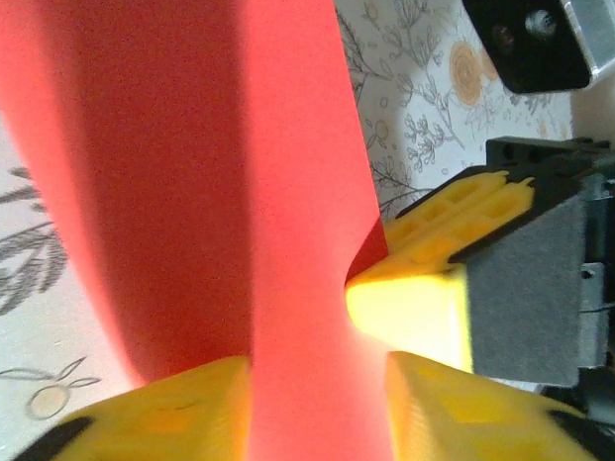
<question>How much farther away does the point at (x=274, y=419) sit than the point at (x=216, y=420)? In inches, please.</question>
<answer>2.3 inches</answer>
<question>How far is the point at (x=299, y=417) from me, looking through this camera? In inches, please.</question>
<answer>5.1 inches</answer>
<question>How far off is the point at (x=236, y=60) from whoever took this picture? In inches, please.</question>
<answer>4.2 inches</answer>
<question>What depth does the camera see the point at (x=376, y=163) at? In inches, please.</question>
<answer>7.1 inches</answer>
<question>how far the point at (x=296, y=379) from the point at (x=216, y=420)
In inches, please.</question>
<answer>2.4 inches</answer>
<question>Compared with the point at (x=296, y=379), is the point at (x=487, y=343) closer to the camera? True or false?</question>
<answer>true</answer>
